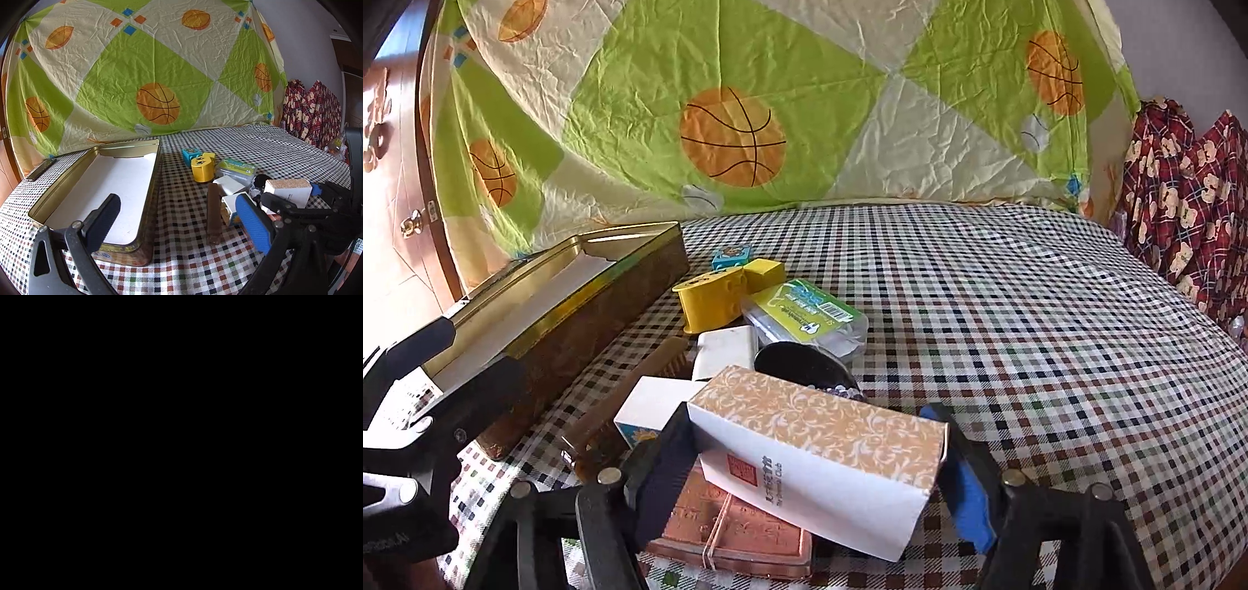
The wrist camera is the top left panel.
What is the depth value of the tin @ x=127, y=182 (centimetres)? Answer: 26.7
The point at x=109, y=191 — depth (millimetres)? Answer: 236
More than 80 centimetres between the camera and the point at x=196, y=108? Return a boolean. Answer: False
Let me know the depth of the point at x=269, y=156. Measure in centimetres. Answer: 33.6
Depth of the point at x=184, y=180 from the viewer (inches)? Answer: 10.7
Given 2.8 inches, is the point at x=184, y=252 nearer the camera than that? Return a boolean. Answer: False
